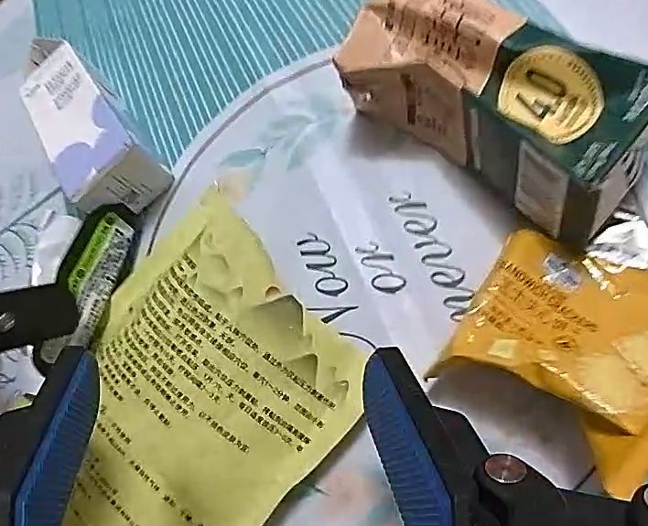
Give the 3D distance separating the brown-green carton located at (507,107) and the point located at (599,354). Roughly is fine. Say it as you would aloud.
Eight centimetres
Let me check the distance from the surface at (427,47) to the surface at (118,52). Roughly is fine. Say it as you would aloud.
Eighteen centimetres
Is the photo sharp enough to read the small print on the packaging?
No, the image is soft and grainy, so most of the small print can't be read.
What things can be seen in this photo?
Gripper jaws, cartons, yellow printed sheet, orange packet, black-and-green item, patterned table covering
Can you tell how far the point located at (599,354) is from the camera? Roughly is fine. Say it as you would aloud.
Fifteen centimetres
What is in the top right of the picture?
It is a brown and dark green carton with a round gold label on it.
